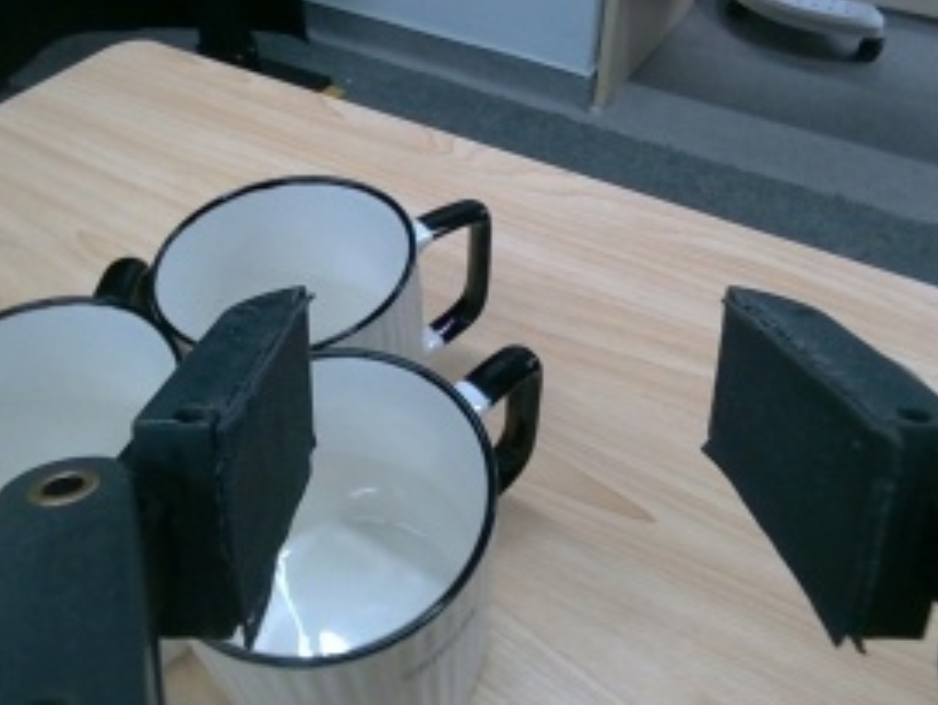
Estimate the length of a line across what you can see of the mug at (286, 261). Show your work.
True span ≈ 12.8 cm
Endpoints: (158, 253), (487, 274)
Span in the image = √((487 − 158)² + (274 − 253)²) = 330 px
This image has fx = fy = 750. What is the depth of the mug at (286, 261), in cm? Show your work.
Depth = focal length × true span ÷ span in the image = 750 × 12.8 ÷ 330 = 29.1 cm
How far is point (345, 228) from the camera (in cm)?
27.2
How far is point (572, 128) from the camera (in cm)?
153.9
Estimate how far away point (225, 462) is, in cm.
6.9
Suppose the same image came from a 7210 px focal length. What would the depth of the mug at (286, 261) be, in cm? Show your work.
Depth = focal length × true span ÷ span in the image = 7210 × 12.8 ÷ 330 = 279.7 cm
